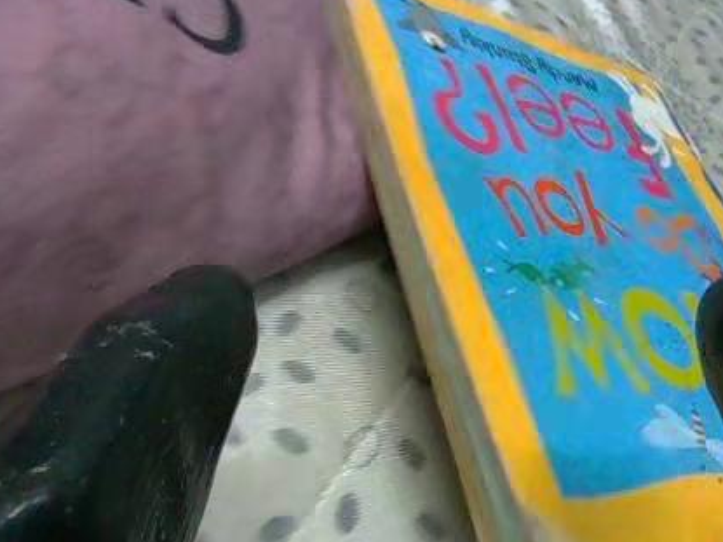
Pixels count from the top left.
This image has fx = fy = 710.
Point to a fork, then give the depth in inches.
Can't see any fork.

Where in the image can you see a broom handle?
No broom handle in this image.

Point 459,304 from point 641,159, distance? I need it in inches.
5.3

